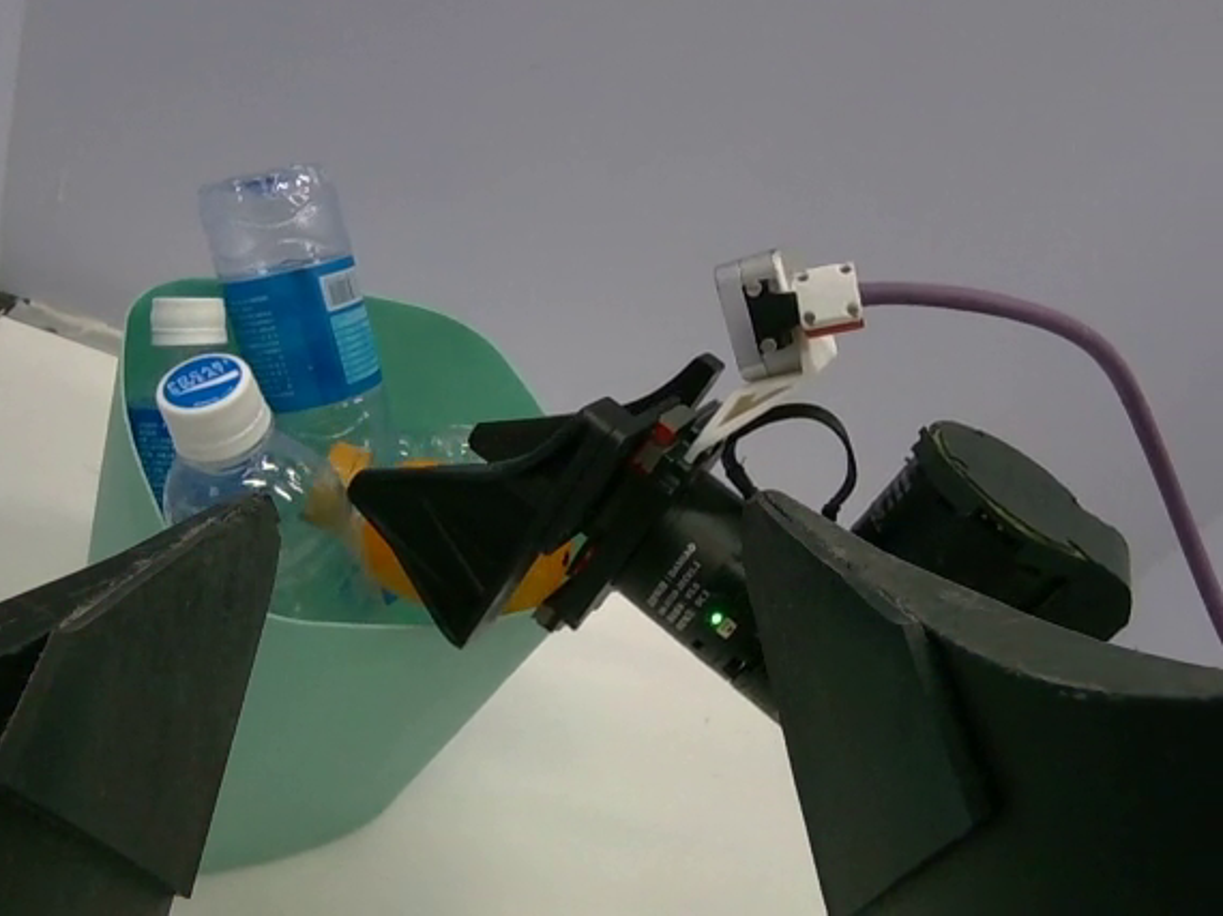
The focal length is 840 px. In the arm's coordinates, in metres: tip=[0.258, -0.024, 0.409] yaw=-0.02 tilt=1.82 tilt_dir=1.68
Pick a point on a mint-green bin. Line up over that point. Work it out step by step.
Mint-green bin: pixel (352, 706)
Spot straight below the gripper: below the picture
Gap right in the picture ~ 0.022 m
Gap up in the picture ~ 0.100 m
Picture right, in the arm's axes = (cos(yaw), sin(yaw)) = (cos(-0.02), sin(-0.02)) = (1.000, -0.020)
Picture up, in the arm's axes = (-sin(yaw), cos(yaw)) = (0.020, 1.000)
Move = gap right * picture right + gap up * picture up = 0.022 * (1.000, -0.020) + 0.100 * (0.020, 1.000) = (0.024, 0.100) m
New position = tip + move = (0.258, -0.024) + (0.024, 0.100) = (0.282, 0.076) m
Distance to move = sqrt(0.024**2 + 0.100**2) = 0.103 m
Lined up to begin with (within 0.02 m)? 0.103 >= 0.02, so no
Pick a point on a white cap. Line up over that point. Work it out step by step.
White cap: pixel (209, 400)
Spot straight below the gripper: below the picture
Gap right in the picture ~ -0.068 m
Gap up in the picture ~ 0.107 m
Picture right, in the arm's axes = (cos(yaw), sin(yaw)) = (cos(-0.02), sin(-0.02)) = (1.000, -0.020)
Picture up, in the arm's axes = (-sin(yaw), cos(yaw)) = (0.020, 1.000)
Move = gap right * picture right + gap up * picture up = -0.068 * (1.000, -0.020) + 0.107 * (0.020, 1.000) = (-0.066, 0.108) m
New position = tip + move = (0.258, -0.024) + (-0.066, 0.108) = (0.192, 0.084) m
Distance to move = sqrt((-0.066)**2 + 0.108**2) = 0.127 m
Lined up to begin with (within 0.02 m)? 0.127 >= 0.02, so no
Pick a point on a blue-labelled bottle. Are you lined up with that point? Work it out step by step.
Blue-labelled bottle: pixel (275, 228)
Spot straight below the gripper: below the picture
Gap right in the picture ~ -0.081 m
Gap up in the picture ~ 0.240 m
Picture right, in the arm's axes = (cos(yaw), sin(yaw)) = (cos(-0.02), sin(-0.02)) = (1.000, -0.020)
Picture up, in the arm's axes = (-sin(yaw), cos(yaw)) = (0.020, 1.000)
Move = gap right * picture right + gap up * picture up = -0.081 * (1.000, -0.020) + 0.240 * (0.020, 1.000) = (-0.076, 0.242) m
New position = tip + move = (0.258, -0.024) + (-0.076, 0.242) = (0.182, 0.218) m
Distance to move = sqrt((-0.076)**2 + 0.242**2) = 0.254 m
Lined up (within 0.02 m)? 0.254 >= 0.02, so no
